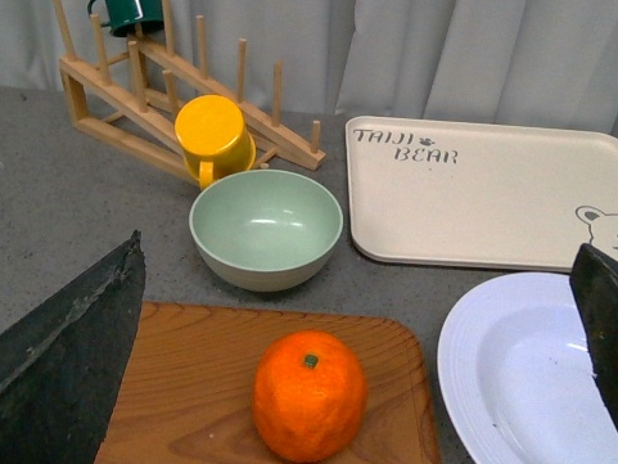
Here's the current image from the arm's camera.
Should a centred tool travel towards or away from the left side of the frame to grab the plate at column 522, row 399? Answer: Away from
Relative to the plate at column 522, row 399, is steering to the right a move away from or toward it? Answer: Toward
After mirroring the image left-to-right, is the wooden board at column 183, row 408 on the right or left side? Answer: Right
With the camera looking straight north, which compass direction, east or west, leads from the orange at column 311, row 382 toward the yellow cup at column 217, row 144? Answer: West
To widen the gap between the orange at column 311, row 382 and the yellow cup at column 217, row 144 by nudging only the yellow cup at column 217, row 144, which side of the yellow cup at column 217, row 144 do you touch, left or right, in the camera's view? Answer: Right
